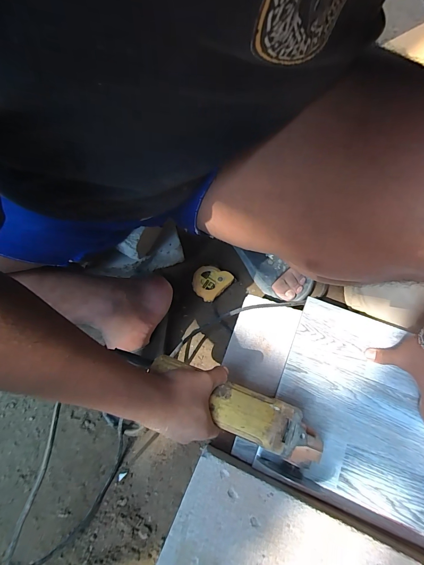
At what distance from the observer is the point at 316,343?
51.8 centimetres

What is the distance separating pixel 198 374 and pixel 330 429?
0.808 feet

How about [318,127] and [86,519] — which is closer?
[318,127]

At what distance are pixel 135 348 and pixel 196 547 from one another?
0.978ft

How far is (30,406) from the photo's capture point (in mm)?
576

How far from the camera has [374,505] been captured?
0.438 m

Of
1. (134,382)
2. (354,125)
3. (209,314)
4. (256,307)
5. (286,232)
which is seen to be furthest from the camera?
(209,314)

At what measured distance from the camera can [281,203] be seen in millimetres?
270

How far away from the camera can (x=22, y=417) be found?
1.870 feet

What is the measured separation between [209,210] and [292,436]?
1.023 ft

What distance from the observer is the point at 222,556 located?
436 mm

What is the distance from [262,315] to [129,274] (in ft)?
0.909

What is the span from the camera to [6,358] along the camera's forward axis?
0.243 m

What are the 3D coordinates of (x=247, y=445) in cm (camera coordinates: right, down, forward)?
(6.1, 28.1, 53.3)

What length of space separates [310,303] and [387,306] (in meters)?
0.150

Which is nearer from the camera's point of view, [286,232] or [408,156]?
[408,156]

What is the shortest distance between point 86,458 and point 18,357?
1.329 feet

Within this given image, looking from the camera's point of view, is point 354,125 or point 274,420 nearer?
point 354,125

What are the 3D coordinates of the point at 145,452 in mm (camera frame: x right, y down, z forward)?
(-118, 304, 551)

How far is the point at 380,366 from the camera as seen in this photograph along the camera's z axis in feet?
1.636

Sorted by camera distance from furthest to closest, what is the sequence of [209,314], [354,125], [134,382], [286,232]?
[209,314]
[134,382]
[286,232]
[354,125]

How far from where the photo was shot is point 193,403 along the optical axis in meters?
0.362

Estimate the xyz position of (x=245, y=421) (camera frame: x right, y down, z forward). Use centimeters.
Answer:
(4.4, 18.3, 40.6)
